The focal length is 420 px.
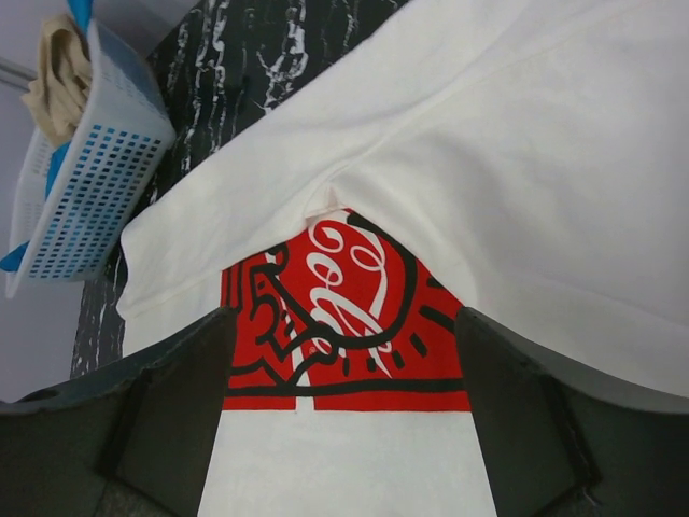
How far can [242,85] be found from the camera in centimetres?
42.4

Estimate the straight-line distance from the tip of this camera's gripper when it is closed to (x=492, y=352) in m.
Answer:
0.05

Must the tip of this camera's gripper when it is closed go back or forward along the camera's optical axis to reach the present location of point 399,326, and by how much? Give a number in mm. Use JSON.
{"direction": "forward", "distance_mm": 90}

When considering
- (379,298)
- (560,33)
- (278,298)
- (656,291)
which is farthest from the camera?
(278,298)

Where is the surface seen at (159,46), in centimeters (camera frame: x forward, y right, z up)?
(62.5, -28.3, 32.4)

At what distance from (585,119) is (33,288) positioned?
788mm

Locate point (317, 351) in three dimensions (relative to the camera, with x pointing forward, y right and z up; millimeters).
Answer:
(282, -21, -59)

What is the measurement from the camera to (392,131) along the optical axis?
0.26 metres

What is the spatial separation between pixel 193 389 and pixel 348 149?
0.21 meters

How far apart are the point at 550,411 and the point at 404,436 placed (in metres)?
0.16

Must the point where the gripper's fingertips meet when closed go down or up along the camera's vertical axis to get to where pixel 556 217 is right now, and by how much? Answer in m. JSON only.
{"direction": "up", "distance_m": 0.040}

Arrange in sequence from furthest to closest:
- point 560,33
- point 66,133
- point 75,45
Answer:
point 66,133
point 75,45
point 560,33

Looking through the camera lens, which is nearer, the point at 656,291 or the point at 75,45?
the point at 656,291

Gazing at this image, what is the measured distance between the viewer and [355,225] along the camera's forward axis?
27.8 centimetres

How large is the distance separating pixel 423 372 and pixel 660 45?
0.18m

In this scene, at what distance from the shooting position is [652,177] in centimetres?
16.5

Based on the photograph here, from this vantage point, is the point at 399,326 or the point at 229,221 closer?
the point at 399,326

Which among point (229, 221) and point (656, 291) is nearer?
point (656, 291)

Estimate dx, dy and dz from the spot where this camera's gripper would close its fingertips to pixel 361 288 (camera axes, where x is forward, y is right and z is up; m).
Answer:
(0.116, 0.009, 0.004)

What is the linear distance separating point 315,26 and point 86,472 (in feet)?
1.21

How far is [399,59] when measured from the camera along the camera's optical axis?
26.9 centimetres

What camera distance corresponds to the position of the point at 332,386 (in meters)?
0.27

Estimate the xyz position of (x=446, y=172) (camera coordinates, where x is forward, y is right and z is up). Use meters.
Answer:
(0.226, 0.052, 0.048)

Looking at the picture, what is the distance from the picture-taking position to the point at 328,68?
315mm

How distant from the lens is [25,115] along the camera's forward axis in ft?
2.28

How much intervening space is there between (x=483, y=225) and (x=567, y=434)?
145mm

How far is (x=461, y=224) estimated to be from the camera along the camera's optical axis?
21.7 centimetres
